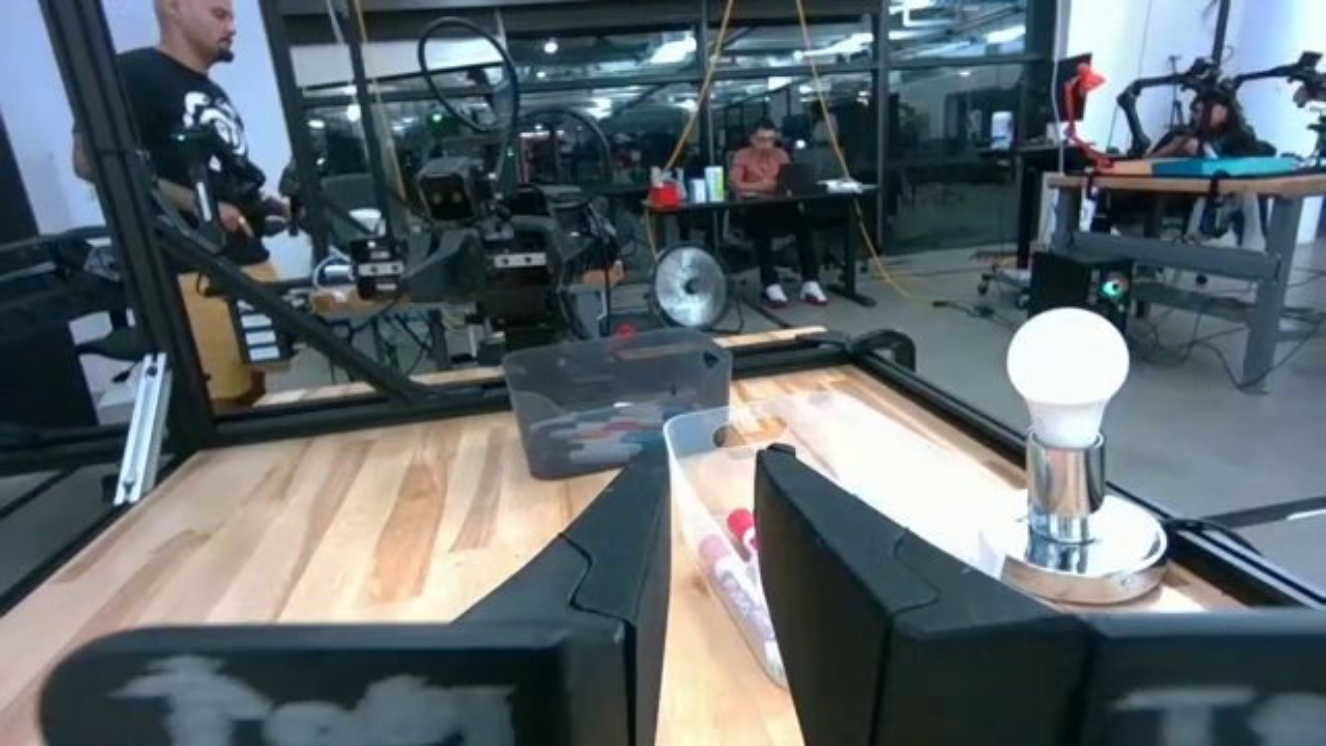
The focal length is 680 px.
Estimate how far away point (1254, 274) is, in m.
2.60
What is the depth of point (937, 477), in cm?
52.2
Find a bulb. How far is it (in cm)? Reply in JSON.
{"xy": [1070, 349], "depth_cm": 35.6}
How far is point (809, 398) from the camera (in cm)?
70.4
